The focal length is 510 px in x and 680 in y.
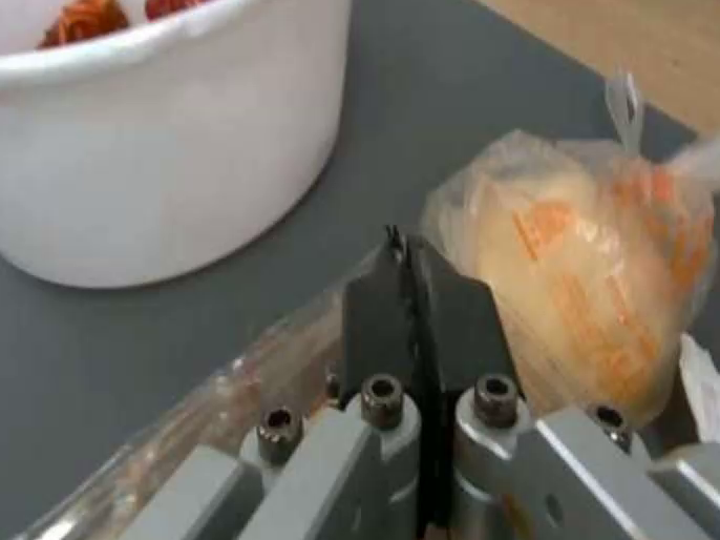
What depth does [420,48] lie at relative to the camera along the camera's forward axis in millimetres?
327

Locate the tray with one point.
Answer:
(171, 456)

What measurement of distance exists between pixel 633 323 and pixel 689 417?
0.151 ft

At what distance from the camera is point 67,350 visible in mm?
206

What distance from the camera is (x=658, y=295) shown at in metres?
0.15

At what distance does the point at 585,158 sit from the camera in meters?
0.17

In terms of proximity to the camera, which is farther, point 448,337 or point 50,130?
point 50,130

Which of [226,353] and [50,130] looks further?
[226,353]

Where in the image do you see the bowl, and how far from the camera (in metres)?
[109, 119], 0.165 metres

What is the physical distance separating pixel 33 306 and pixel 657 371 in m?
0.24

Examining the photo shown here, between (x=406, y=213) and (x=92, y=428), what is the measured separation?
0.14m

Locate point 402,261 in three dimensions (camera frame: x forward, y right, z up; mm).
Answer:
(136, 11, 2)

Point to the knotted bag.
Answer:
(592,255)

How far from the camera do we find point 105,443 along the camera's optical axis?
18.3 cm

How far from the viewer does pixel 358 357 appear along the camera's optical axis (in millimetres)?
106

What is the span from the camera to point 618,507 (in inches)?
2.59

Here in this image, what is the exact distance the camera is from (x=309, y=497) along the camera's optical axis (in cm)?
7.1

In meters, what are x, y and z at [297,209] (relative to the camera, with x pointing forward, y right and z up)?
(0.247, -0.030, 0.022)

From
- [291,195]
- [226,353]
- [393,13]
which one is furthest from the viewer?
[393,13]

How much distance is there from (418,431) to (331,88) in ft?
0.55
